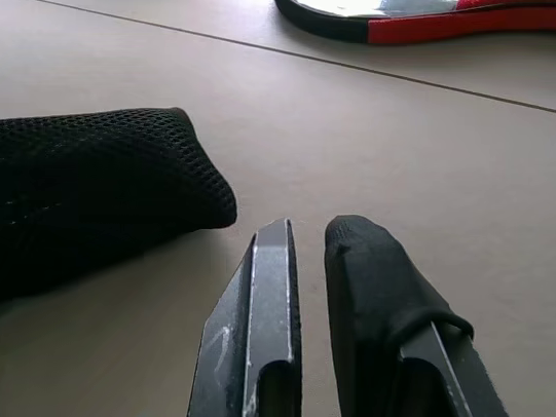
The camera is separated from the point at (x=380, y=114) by 21.8 cm.
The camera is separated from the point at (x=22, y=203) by 16.0 cm.
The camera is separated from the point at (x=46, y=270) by 17.1 cm.
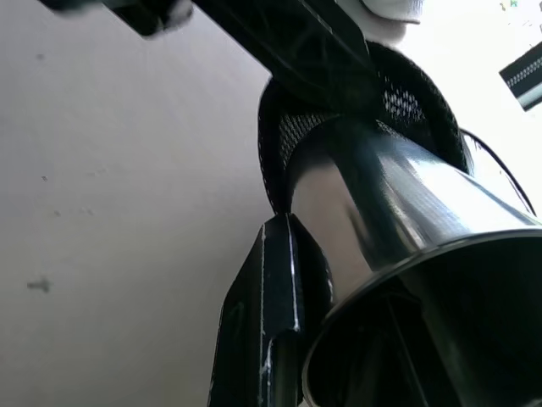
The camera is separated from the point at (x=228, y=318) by 6.0 cm.
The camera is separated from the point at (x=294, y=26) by 8.6 cm.
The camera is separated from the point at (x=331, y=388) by 6.5 cm.
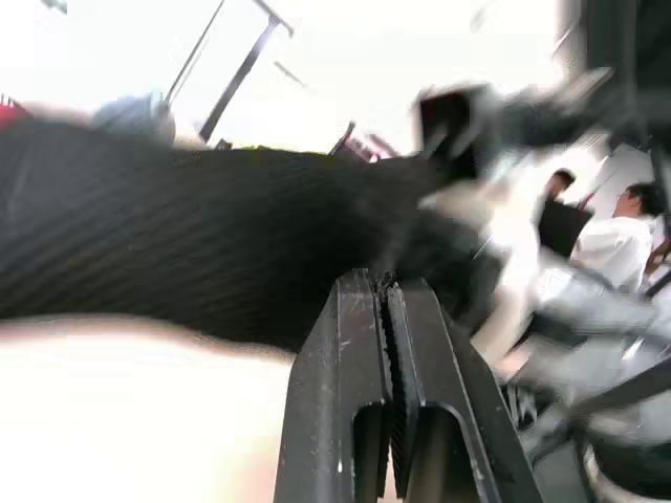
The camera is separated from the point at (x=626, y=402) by 17.0 cm.
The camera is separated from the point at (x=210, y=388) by 12.6 cm.
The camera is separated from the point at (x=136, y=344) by 9.4 cm.
